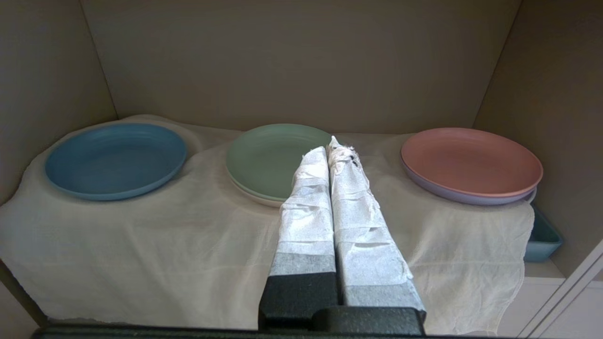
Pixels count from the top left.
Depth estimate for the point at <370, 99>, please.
approximately 0.620m
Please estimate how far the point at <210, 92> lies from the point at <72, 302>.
approximately 0.427m
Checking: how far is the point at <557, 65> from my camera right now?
approximately 0.453m
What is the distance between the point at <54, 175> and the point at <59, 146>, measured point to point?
approximately 0.066m
